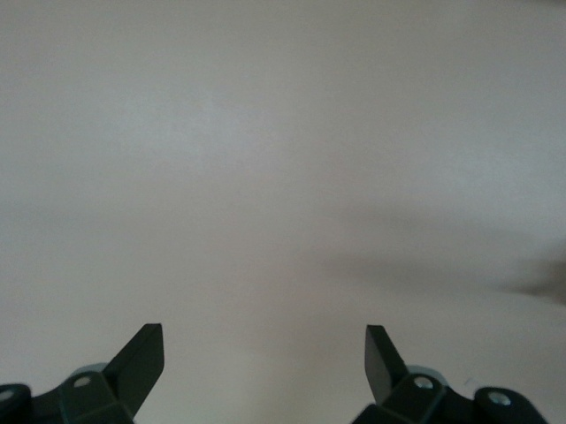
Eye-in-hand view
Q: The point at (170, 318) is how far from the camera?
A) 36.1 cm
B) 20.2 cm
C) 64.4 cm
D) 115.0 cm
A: C
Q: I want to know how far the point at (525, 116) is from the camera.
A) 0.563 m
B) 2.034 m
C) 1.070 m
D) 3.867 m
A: A
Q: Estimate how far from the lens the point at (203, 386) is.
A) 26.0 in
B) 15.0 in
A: A
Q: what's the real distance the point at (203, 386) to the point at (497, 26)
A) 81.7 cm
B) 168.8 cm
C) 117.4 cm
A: A
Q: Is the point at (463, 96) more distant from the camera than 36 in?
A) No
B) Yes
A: A
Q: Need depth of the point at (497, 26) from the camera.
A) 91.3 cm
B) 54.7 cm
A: B
